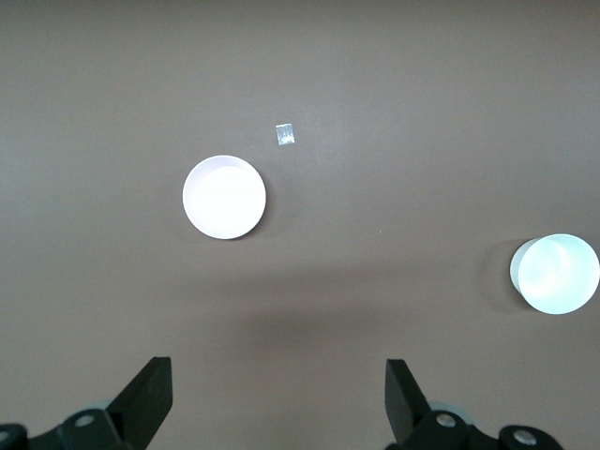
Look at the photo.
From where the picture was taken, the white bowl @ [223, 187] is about 56 cm away.
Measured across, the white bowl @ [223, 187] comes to 12 cm.
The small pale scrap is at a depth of 55 cm.
